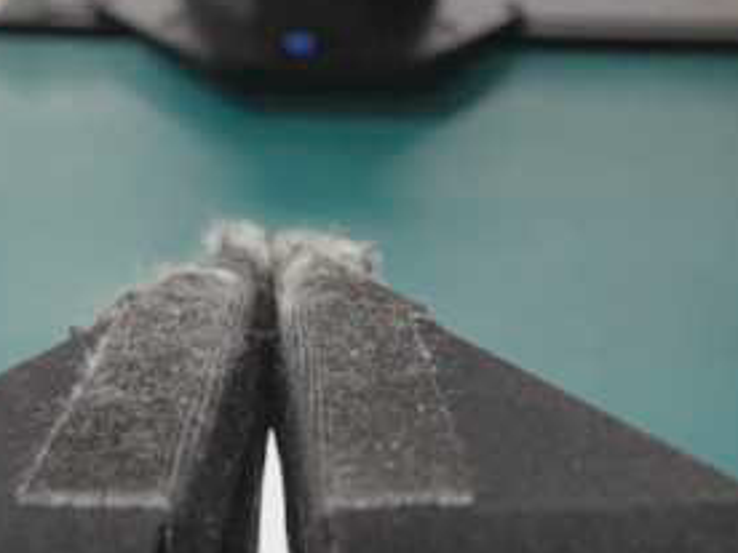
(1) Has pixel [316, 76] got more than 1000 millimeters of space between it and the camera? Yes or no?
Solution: No
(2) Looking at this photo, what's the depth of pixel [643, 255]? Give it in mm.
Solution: 698 millimeters
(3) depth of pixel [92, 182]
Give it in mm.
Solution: 725 millimeters
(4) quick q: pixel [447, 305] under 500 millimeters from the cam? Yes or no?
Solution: No
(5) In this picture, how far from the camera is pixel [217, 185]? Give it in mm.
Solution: 728 millimeters
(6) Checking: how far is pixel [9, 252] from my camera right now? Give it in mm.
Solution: 679 millimeters
